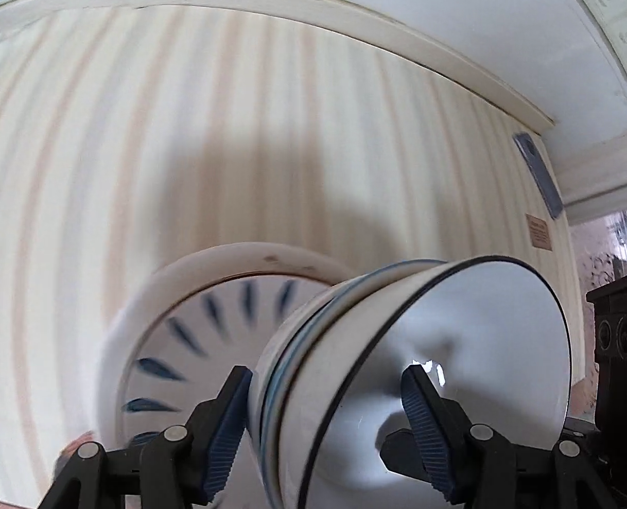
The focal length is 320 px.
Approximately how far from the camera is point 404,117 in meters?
0.299

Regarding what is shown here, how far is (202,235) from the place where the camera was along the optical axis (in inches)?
7.67

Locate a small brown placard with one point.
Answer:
[539,231]

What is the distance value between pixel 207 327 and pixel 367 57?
1.054 feet

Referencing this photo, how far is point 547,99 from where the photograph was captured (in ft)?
1.250

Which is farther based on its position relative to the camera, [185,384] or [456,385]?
[185,384]

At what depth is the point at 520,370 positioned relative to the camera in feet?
0.344

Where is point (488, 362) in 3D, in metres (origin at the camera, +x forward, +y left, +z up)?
(0.116, -0.077, -0.046)

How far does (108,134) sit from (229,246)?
13.4 centimetres

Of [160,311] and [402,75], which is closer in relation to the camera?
[160,311]

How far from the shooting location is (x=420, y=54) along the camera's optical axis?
33.1 centimetres

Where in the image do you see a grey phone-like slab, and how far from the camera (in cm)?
[537, 174], 39.7 cm

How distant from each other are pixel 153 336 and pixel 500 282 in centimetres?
15.8

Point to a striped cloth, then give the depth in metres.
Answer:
[66, 196], 0.162 metres

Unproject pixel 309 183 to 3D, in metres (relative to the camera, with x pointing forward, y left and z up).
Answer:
(0.236, 0.003, 0.054)

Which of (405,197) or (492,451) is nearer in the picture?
(492,451)

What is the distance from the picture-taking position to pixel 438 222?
0.283m

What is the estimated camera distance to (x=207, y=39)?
23.0 centimetres

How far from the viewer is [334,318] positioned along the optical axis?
8.5cm

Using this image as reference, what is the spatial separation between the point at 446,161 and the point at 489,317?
247 millimetres
